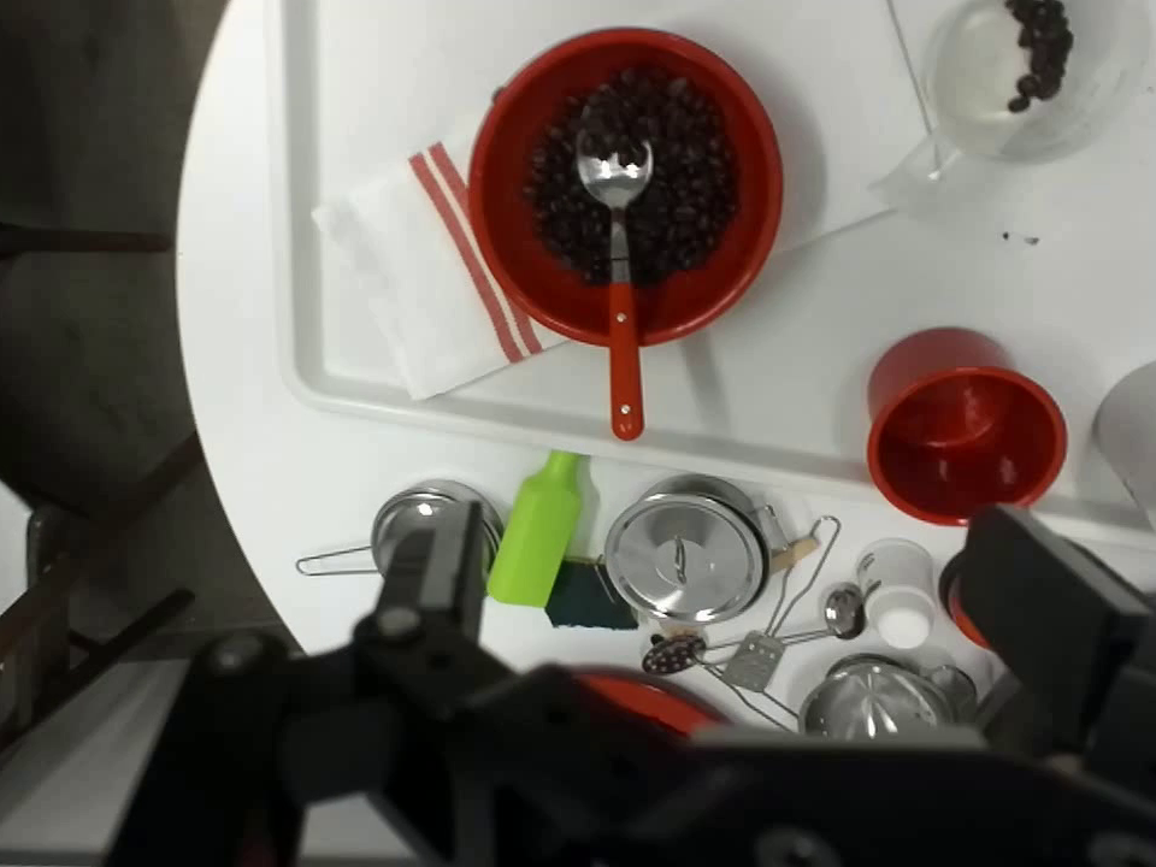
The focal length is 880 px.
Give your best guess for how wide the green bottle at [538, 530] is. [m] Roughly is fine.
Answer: 0.04 metres
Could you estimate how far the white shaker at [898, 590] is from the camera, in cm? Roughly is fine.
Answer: 53 centimetres
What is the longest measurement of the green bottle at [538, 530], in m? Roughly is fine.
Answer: 0.11 metres
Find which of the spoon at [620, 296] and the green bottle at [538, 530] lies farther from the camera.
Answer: the green bottle
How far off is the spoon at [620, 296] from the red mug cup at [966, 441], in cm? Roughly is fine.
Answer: 22 centimetres
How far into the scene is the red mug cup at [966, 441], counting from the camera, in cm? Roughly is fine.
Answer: 52 centimetres
